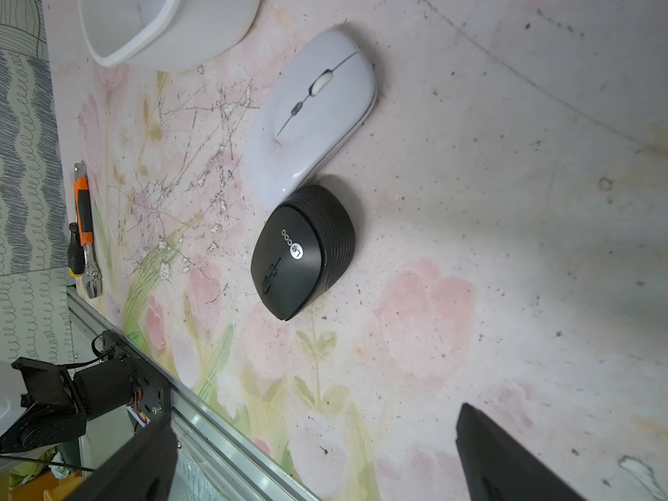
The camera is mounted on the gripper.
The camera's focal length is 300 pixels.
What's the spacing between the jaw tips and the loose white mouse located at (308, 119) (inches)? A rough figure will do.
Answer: 6 in
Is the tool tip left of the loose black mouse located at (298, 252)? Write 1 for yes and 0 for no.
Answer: 0
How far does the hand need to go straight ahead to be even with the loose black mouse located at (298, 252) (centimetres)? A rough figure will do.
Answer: 10 cm
